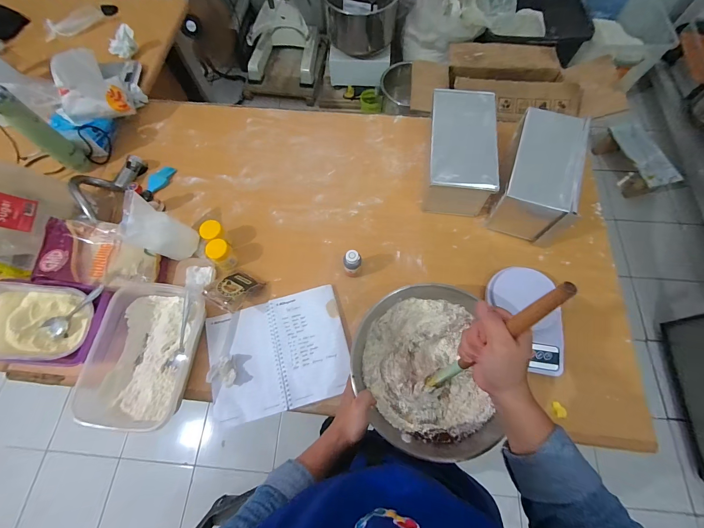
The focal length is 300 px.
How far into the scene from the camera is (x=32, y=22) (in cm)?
98.0

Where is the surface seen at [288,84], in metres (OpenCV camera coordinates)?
(-0.391, -1.112, 1.874)

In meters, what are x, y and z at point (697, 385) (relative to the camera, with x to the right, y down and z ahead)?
(1.263, 0.443, 1.109)

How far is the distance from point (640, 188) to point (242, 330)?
1990 mm

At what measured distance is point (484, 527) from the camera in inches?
10.92

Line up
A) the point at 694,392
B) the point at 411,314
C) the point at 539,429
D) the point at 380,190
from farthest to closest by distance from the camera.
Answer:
the point at 694,392, the point at 380,190, the point at 411,314, the point at 539,429

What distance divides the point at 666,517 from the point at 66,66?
2.29 metres

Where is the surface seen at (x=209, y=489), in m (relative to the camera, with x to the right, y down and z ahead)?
(-0.525, 0.836, 1.120)

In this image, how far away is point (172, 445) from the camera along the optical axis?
3.850 ft

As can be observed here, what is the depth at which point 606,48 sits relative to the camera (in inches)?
57.53

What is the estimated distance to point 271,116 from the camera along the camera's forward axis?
799mm

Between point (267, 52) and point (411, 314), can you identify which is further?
point (267, 52)

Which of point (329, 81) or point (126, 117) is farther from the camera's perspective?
point (329, 81)

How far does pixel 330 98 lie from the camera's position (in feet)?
5.90

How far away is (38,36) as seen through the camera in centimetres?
98.8

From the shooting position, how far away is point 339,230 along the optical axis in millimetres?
684

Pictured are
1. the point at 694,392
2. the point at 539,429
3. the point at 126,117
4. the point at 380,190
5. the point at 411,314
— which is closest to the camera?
the point at 539,429

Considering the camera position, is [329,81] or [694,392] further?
[329,81]

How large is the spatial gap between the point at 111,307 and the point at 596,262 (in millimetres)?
965

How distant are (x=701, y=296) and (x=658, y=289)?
0.15 meters

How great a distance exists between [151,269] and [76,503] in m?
1.13

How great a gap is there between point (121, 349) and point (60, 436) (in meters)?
1.02

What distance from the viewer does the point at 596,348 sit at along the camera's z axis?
1.871 feet
